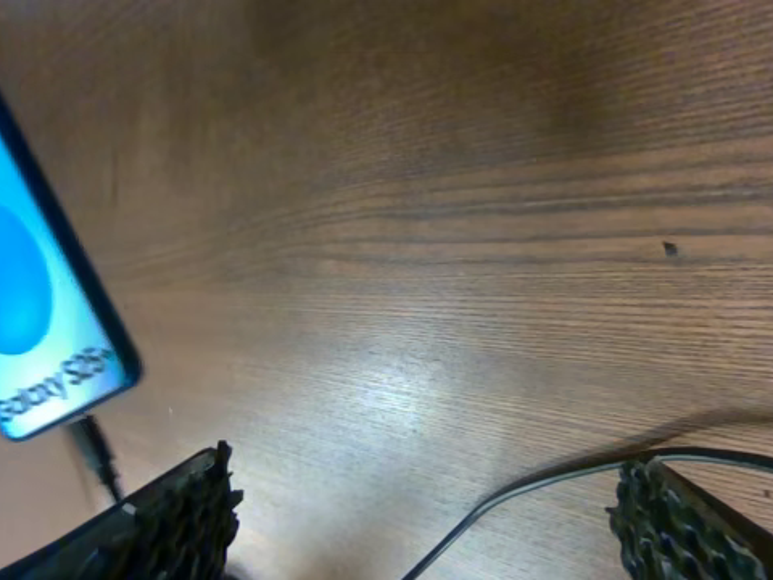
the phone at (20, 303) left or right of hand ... left
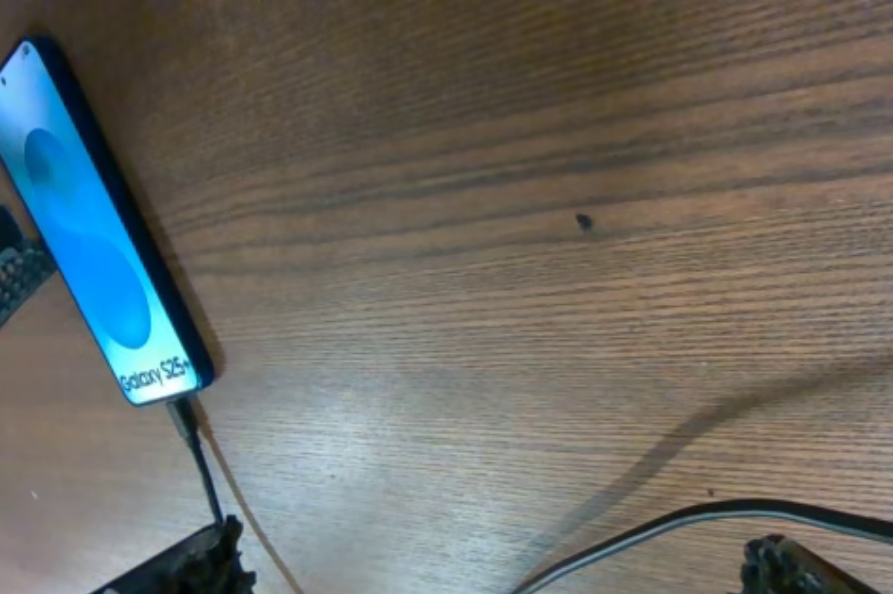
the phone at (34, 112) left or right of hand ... left
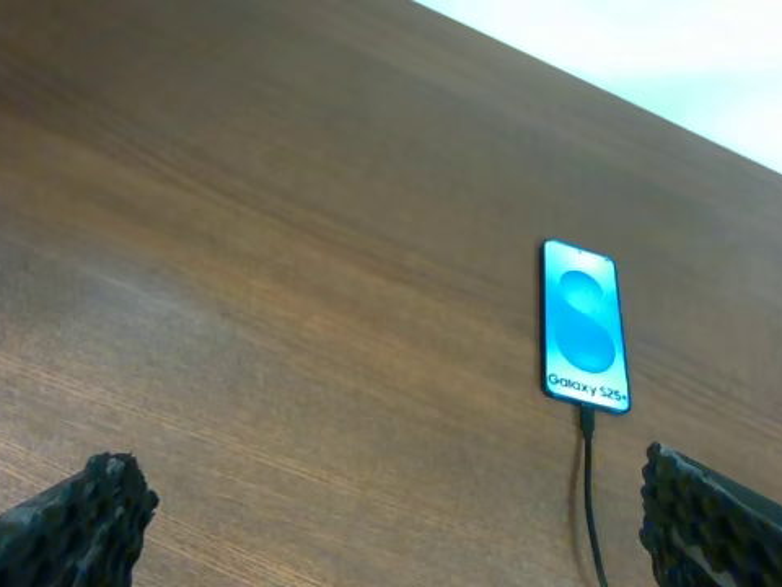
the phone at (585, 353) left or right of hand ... right
